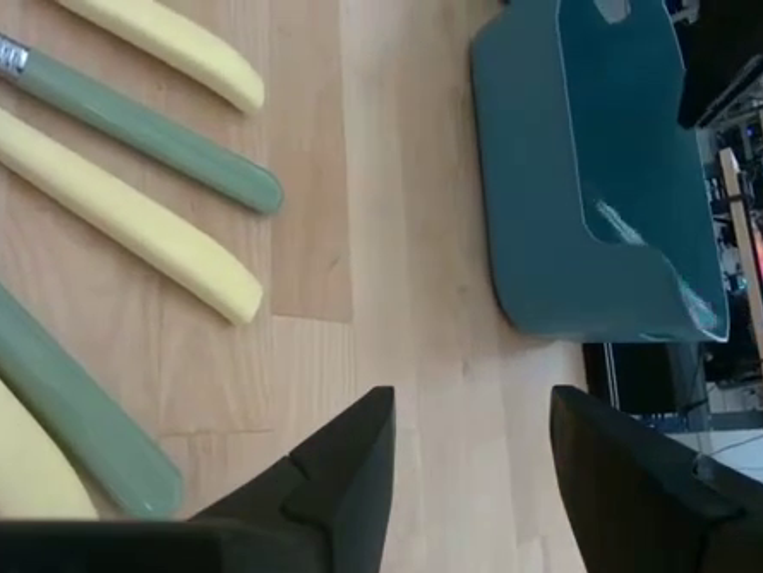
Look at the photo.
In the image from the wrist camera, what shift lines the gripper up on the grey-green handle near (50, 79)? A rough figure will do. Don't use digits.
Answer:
Left twelve centimetres, then up six centimetres.
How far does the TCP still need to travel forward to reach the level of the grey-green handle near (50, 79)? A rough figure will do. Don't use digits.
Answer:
Eight centimetres.
